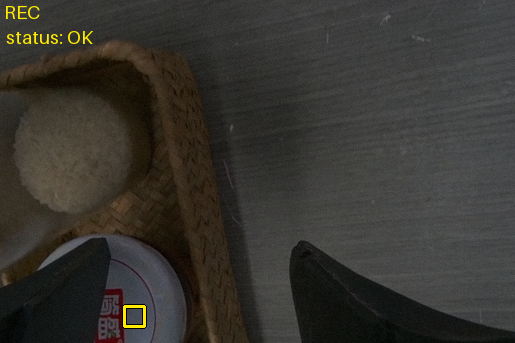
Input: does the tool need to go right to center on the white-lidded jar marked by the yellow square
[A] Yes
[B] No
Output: B
